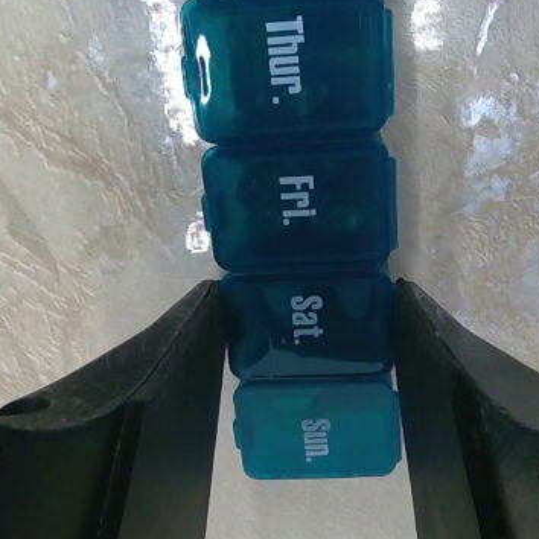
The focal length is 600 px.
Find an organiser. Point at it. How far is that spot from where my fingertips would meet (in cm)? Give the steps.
Where the fingertips would meet: at (310, 293), depth ≈ 14.9 cm
Organiser: at (282, 66), depth ≈ 11.8 cm
Ahead = object depth − fingertip depth = 11.8 − 14.9 = -3.1 cm
Right of the fingertips ≈ -0.5 cm
Down from the fingertips ≈ -4.8 cm
Distance = √(ahead² + right² + down²) = √((-3.1)² + (-0.5)² + (-4.8)²) = 5.7 cm
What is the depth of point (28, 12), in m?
0.136
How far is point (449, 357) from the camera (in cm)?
9.5
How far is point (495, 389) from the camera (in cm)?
8.1
